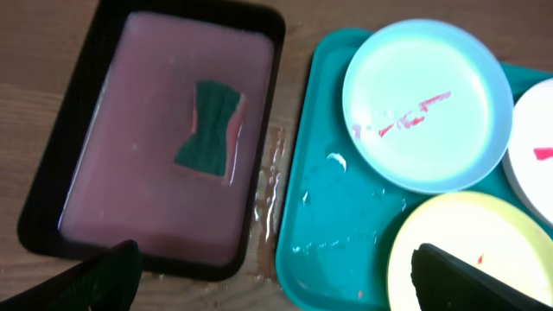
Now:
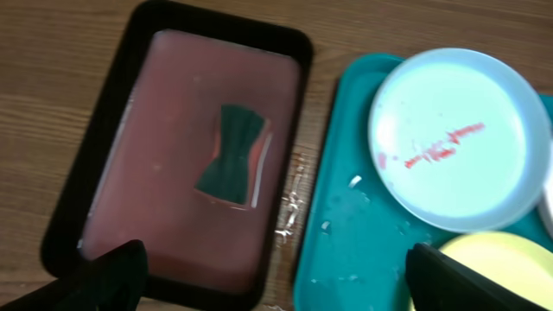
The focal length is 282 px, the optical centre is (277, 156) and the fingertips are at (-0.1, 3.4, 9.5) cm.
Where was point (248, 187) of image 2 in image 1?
[226, 160]
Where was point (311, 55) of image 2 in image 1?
[284, 32]
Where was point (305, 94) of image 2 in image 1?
[279, 69]
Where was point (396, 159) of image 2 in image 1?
[369, 129]
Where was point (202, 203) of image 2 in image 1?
[181, 178]
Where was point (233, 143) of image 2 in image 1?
[209, 117]
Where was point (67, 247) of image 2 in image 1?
[47, 229]
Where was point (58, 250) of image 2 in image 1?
[36, 233]
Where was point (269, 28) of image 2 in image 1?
[241, 6]
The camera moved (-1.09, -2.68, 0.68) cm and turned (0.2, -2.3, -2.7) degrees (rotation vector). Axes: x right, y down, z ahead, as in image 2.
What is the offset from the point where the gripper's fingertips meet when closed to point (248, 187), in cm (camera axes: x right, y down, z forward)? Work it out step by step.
Match in image 1: (226, 160)
Lens distortion: small
With the camera's turn undone = (226, 160) rotated by (-0.2, 2.3, 2.7) degrees = (237, 159)
Disparity in y = 159 - 187 = -28 px
Pixels from centre = 159 - 156 = 3 px
Depth = (focal length * move down - pixels from centre * move ahead) / disparity = (282 * (-2.68) - 3 * 0.68) / (-28) = (-755.76 - 2.04) / (-28) = -757.8 / (-28) = 27.1 cm
Right of the camera = (x - centre x) * depth / focal length = (248 - 277) * 27.1 / 282 = -2.8 cm
Down from the camera = (y - centre y) * depth / focal length = (187 - 156) * 27.1 / 282 = 3.0 cm
From the fingertips = (right, down, depth) - fingertips = (-2.8, 3.0, 27.1) - (-0.1, 3.4, 9.5) = (-2.7, -0.4, 17.6) cm
Between the fingers? no
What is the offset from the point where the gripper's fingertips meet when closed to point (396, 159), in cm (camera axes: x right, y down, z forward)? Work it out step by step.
Match in image 1: (369, 129)
Lens distortion: small
With the camera's turn undone = (369, 129) rotated by (-0.2, 2.3, 2.7) degrees = (383, 134)
Disparity in y = 134 - 159 = -25 px
Pixels from centre = 134 - 156 = -22 px
Depth = (focal length * move down - pixels from centre * move ahead) / disparity = (282 * (-2.68) - (-22) * 0.68) / (-25) = (-755.76 - (-14.96)) / (-25) = -740.8 / (-25) = 29.6 cm
Right of the camera = (x - centre x) * depth / focal length = (396 - 277) * 29.6 / 282 = 12.5 cm
Down from the camera = (y - centre y) * depth / focal length = (159 - 156) * 29.6 / 282 = 0.3 cm
From the fingertips = (right, down, depth) - fingertips = (12.5, 0.3, 29.6) - (-0.1, 3.4, 9.5) = (12.6, -3.1, 20.1) cm
Between the fingers? no
